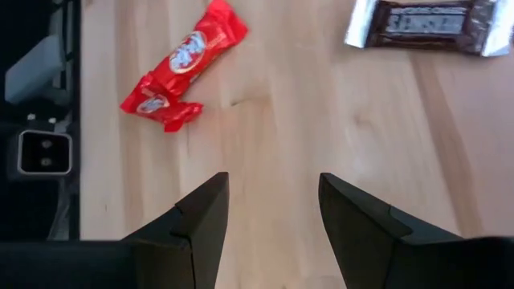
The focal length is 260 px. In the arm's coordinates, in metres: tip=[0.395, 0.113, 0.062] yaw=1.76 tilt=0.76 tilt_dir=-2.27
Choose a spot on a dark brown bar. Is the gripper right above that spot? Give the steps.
Dark brown bar: pixel (425, 19)
Going straight down, the gripper lands at: (323, 190)
Gap right in the picture ~ 0.063 m
Gap up in the picture ~ 0.090 m
Picture right, in the arm's axes = (cos(yaw), sin(yaw)) = (cos(1.76), sin(1.76)) = (-0.188, 0.982)
Picture up, in the arm's axes = (-sin(yaw), cos(yaw)) = (-0.982, -0.188)
Move = gap right * picture right + gap up * picture up = 0.063 * (-0.188, 0.982) + 0.090 * (-0.982, -0.188) = (-0.100, 0.045) m
New position = tip + move = (0.395, 0.113) + (-0.100, 0.045) = (0.295, 0.158) m
Distance to move = sqrt((-0.100)**2 + 0.045**2) = 0.110 m
Lined up (within 0.02 m)? 0.110 >= 0.02, so no
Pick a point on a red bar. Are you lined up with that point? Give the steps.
Red bar: pixel (181, 68)
Going straight down, the gripper lands at: (323, 190)
Gap right in the picture ~ -0.097 m
Gap up in the picture ~ 0.093 m
Picture right, in the arm's axes = (cos(yaw), sin(yaw)) = (cos(1.76), sin(1.76)) = (-0.188, 0.982)
Picture up, in the arm's axes = (-sin(yaw), cos(yaw)) = (-0.982, -0.188)
Move = gap right * picture right + gap up * picture up = -0.097 * (-0.188, 0.982) + 0.093 * (-0.982, -0.188) = (-0.073, -0.113) m
New position = tip + move = (0.395, 0.113) + (-0.073, -0.113) = (0.322, 0.000) m
Distance to move = sqrt((-0.073)**2 + (-0.113)**2) = 0.135 m
Lined up (within 0.02 m)? 0.135 >= 0.02, so no
